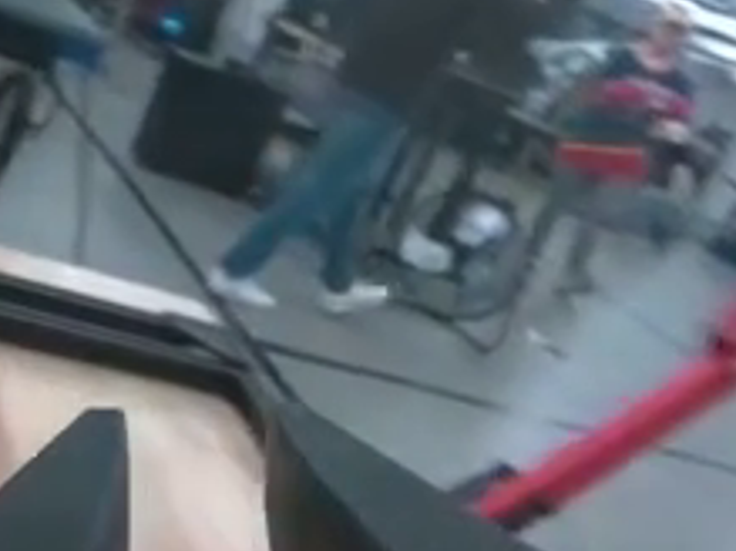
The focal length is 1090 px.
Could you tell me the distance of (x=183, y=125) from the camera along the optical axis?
15.164 feet

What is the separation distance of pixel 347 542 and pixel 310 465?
11 millimetres

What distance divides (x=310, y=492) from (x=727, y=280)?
17.324 ft

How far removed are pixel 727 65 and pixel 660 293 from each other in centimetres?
103.8

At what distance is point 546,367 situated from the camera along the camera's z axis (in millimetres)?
4850

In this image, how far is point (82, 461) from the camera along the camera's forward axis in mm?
88

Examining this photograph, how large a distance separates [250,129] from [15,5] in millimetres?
3480

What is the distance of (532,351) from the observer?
4.94 m

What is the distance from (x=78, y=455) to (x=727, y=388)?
461 millimetres

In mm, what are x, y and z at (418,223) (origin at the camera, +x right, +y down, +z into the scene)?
(184, -218, 4763)

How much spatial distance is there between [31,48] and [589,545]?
242.5cm

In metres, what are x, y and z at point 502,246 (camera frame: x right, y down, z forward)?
(0.529, -0.121, 4.873)

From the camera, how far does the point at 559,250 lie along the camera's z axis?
199.30 inches

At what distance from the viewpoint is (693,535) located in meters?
3.67

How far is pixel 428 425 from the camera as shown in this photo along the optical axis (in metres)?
3.55

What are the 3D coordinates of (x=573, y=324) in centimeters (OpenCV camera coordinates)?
(82.5, 20.5, 499.0)

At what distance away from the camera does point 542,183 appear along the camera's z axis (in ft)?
16.48

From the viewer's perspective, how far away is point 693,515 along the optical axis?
12.565 ft
